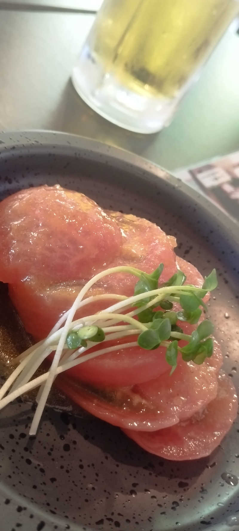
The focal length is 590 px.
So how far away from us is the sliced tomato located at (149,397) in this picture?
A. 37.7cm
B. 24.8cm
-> B
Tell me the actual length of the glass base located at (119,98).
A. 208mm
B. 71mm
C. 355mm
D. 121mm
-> B
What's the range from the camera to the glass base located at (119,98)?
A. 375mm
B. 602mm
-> A
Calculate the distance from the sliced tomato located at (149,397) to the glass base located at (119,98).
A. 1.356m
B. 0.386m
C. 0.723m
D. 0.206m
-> D
